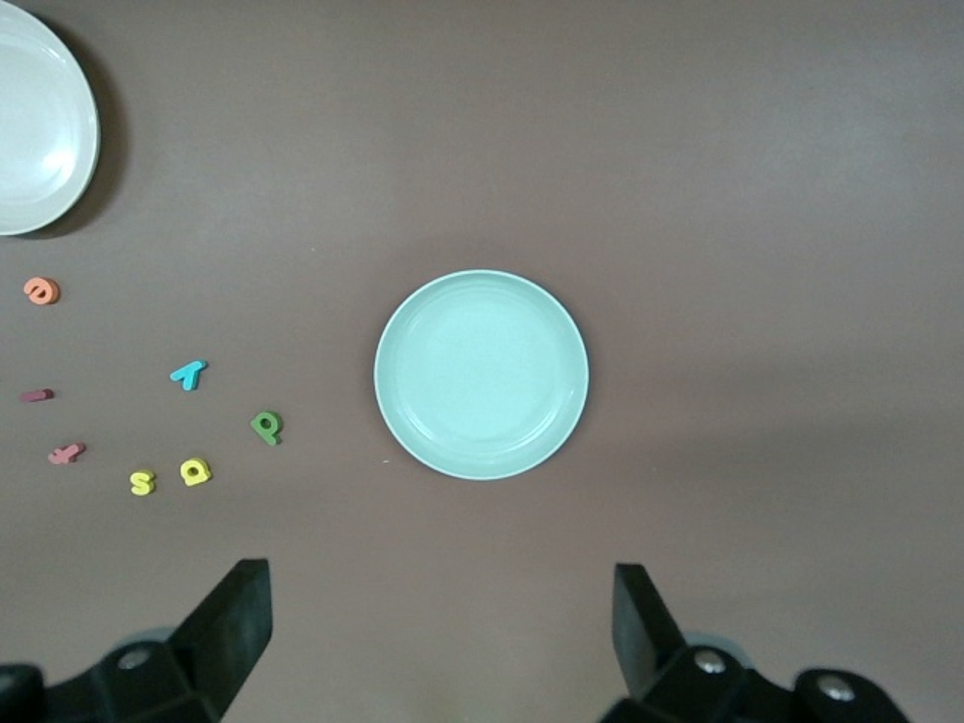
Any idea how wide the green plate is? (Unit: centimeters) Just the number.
20.0
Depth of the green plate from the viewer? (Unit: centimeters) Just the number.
56.0
